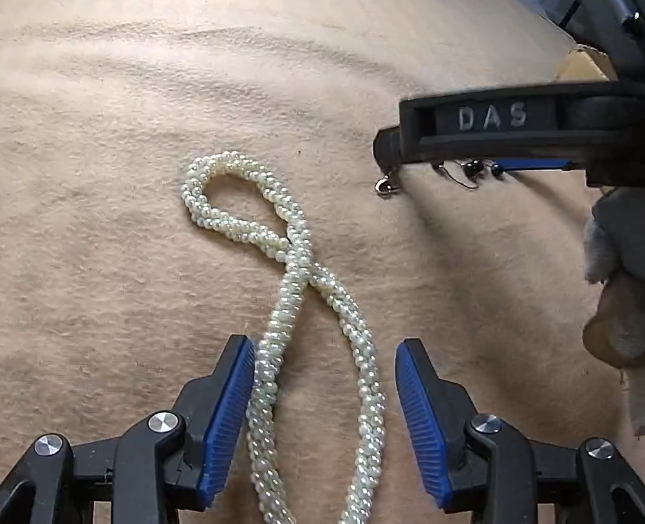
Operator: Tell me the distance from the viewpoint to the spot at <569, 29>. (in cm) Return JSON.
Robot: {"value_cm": 160}
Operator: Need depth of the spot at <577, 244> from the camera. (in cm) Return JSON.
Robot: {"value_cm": 20}
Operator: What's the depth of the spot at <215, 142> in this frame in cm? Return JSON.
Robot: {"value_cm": 17}
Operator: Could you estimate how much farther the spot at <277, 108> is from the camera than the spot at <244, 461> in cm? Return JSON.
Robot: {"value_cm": 8}
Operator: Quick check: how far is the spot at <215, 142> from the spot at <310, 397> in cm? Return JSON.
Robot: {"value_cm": 11}
